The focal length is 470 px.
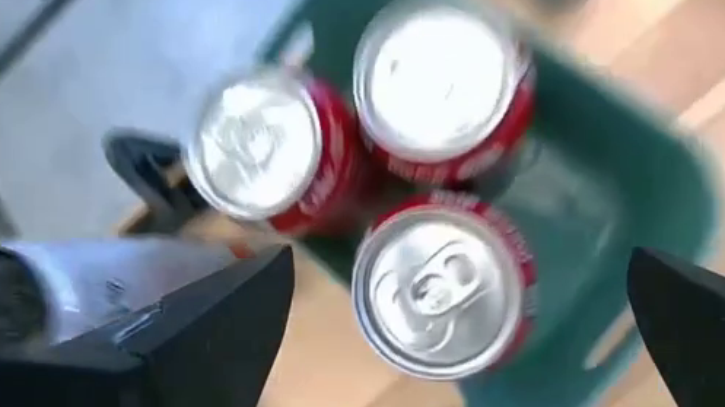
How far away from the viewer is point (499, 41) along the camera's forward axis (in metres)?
0.149

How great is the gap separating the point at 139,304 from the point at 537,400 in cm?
16.7

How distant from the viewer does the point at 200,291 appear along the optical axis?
0.277 feet

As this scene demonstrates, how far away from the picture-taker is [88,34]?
1416mm

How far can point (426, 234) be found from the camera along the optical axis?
0.151 meters

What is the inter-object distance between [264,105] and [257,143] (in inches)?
0.55

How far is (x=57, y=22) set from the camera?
1.447 m

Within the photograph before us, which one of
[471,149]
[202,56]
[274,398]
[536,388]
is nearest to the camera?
[471,149]

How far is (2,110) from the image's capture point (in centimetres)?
149.9

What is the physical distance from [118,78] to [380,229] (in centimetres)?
144.6

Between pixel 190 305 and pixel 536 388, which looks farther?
pixel 536 388

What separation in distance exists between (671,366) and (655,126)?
122 millimetres

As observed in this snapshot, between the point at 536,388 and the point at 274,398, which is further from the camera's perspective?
the point at 274,398

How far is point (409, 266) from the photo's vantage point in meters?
0.152

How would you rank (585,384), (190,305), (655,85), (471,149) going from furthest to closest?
(655,85) > (585,384) > (471,149) > (190,305)

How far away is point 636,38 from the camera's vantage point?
0.248 m

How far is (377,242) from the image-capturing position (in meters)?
0.155

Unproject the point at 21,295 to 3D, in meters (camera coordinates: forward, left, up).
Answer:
(0.165, 0.112, -0.030)

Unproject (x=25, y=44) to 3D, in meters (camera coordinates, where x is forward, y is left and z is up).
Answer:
(1.475, 1.006, 0.479)

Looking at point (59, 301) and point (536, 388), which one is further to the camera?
point (536, 388)

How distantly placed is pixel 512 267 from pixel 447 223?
0.024 metres

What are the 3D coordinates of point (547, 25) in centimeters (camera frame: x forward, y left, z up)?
(26.3, -10.8, 10.4)

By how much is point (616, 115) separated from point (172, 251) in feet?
0.670
